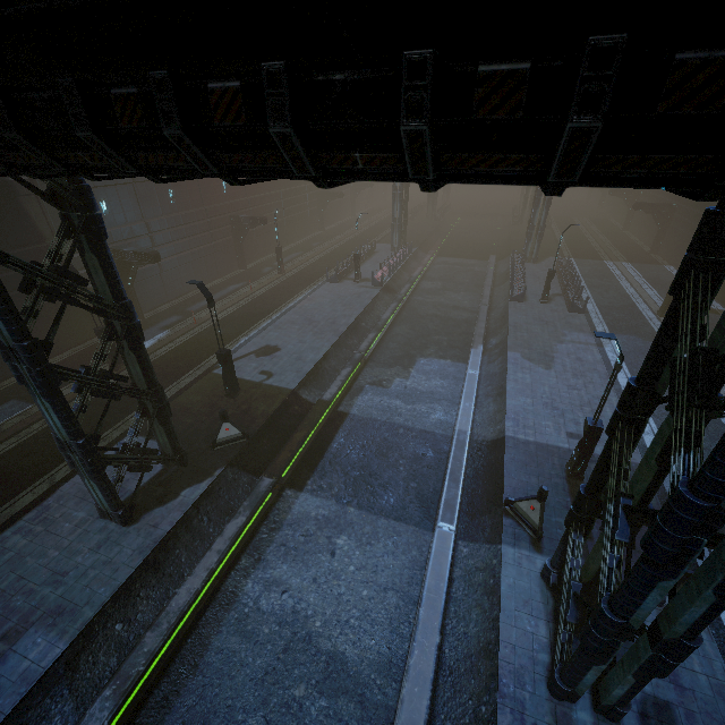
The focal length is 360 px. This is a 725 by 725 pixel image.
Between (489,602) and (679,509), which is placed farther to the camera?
(489,602)

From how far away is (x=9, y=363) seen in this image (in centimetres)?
879

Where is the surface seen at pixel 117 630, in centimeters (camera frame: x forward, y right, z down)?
(977, -661, 722)

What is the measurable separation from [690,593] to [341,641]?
323 inches

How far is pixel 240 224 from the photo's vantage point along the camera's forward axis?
32.4m

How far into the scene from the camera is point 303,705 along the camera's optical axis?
8.79 m

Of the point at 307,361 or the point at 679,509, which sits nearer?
the point at 679,509

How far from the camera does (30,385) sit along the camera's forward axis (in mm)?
9008

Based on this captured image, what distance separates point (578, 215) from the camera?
2271 inches

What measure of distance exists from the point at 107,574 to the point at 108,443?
20.2 ft

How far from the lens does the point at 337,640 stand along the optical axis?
32.6ft

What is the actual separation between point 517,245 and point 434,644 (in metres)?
42.1

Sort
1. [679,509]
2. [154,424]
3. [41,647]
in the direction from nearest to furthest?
[679,509], [41,647], [154,424]

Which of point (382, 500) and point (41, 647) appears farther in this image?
point (382, 500)

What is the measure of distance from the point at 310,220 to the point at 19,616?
45345mm

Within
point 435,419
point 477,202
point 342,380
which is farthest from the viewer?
point 477,202

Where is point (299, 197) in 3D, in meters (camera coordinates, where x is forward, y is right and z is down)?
(43.19, -7.49, -19.64)

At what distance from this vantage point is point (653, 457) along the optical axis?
23.7 feet

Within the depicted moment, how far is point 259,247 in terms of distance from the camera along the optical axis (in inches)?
1491

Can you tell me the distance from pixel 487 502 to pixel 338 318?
621 inches

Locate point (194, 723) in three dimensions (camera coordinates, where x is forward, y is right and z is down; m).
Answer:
(8.53, -3.96, 8.49)

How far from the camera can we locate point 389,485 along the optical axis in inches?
565

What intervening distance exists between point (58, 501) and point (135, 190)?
20.4 meters
